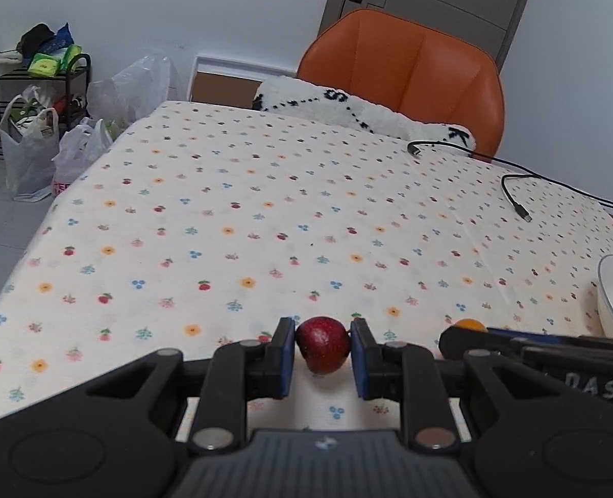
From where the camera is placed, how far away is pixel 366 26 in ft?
2.513

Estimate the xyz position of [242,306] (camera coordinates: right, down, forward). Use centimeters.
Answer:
(-3.5, 3.2, 20.4)

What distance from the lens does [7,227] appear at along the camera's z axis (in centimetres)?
117.2

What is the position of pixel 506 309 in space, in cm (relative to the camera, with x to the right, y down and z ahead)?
(14.7, 4.6, 25.1)

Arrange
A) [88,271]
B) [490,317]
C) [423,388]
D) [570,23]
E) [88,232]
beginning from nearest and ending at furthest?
1. [423,388]
2. [88,271]
3. [88,232]
4. [490,317]
5. [570,23]

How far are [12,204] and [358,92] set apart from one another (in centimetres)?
146.8

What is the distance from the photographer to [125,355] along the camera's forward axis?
0.162 meters

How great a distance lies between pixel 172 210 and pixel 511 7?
6.077 ft

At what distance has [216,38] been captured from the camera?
1.405m

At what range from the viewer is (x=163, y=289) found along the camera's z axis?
0.651 ft

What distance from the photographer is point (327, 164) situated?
36.6cm

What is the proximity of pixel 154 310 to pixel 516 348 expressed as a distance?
17.5 cm

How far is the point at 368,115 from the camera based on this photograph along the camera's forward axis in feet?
2.436

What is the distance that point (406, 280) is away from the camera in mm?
254

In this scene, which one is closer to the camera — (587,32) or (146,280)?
(146,280)

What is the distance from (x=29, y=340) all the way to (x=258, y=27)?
5.189ft

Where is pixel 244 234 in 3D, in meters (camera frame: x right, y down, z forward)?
(-0.042, -0.009, 0.251)

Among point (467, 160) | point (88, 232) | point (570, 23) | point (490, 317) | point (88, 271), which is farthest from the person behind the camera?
point (570, 23)

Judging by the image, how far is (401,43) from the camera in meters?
0.776

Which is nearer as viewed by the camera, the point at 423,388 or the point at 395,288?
the point at 423,388

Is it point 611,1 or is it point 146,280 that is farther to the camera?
point 611,1

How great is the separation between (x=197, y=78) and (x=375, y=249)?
1443 millimetres

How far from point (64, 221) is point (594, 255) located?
1.765 ft
